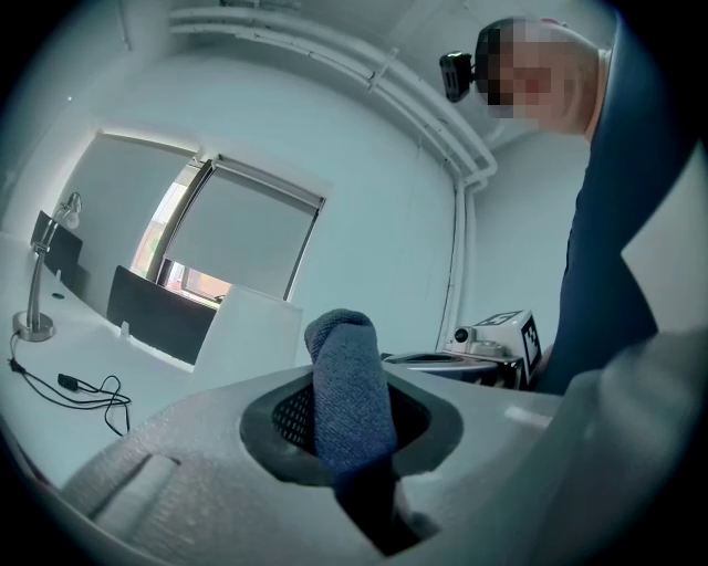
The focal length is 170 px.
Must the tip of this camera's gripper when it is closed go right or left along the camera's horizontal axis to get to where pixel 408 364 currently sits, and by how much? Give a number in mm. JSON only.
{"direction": "right", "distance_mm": 36}

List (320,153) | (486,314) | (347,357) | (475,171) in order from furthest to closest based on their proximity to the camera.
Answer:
(475,171), (486,314), (320,153), (347,357)

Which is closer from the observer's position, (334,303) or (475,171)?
(334,303)

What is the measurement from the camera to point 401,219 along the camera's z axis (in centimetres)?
100.4

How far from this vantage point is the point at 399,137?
109.3 cm

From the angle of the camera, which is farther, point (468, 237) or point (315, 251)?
point (468, 237)

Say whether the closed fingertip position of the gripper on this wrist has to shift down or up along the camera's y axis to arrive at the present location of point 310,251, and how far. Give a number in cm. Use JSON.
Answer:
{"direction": "up", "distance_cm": 19.1}

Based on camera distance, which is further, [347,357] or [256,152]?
[256,152]

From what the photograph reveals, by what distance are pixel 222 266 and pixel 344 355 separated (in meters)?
0.939

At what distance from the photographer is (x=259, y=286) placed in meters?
0.803

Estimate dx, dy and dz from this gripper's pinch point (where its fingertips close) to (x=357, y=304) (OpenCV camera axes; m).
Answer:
(0.018, 0.066, 0.731)

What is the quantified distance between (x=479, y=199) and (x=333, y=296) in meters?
1.720

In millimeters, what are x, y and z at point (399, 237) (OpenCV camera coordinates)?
(291, -273, 991)

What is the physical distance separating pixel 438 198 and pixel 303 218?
3.582 ft

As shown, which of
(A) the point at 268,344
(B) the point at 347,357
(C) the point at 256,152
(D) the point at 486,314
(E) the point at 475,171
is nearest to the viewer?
(B) the point at 347,357

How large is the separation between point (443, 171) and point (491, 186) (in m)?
0.533

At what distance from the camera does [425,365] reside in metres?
0.114

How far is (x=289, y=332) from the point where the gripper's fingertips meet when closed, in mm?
131

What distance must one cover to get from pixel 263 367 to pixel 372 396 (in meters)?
0.178

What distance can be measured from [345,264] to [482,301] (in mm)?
1096

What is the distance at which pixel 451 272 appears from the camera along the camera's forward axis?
3.921 ft

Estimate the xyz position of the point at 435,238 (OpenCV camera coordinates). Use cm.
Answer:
(61.4, -32.1, 114.8)

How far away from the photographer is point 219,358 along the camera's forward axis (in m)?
0.164

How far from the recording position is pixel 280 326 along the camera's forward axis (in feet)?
0.646

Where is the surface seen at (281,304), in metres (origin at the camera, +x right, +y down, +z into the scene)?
(-0.090, 0.030, 0.200)

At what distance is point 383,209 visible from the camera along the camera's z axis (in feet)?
3.109

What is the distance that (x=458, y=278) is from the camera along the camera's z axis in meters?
1.141
